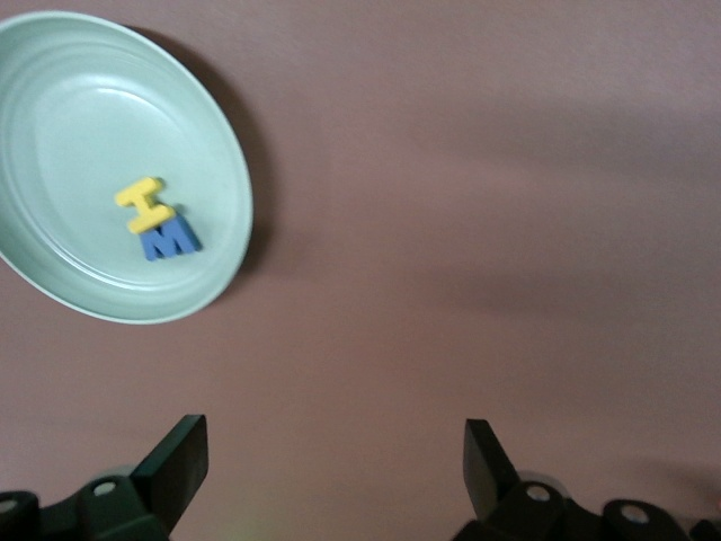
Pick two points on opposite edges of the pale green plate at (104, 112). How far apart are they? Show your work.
Physical span ≈ 19.3 cm
Edges: (126, 28), (126, 321)
Apparent span = 321 - 28 = 293 px
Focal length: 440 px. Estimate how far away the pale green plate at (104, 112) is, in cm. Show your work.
Distance from the camera = focal length · physical span / apparent span = 440 · 19.3 / 293 = 29.0 cm
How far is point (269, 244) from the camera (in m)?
0.315
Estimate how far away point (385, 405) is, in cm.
36.8
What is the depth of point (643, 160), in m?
0.272
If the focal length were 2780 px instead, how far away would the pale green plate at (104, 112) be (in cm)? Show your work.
Distance from the camera = focal length · physical span / apparent span = 2780 · 19.3 / 293 = 183.1 cm
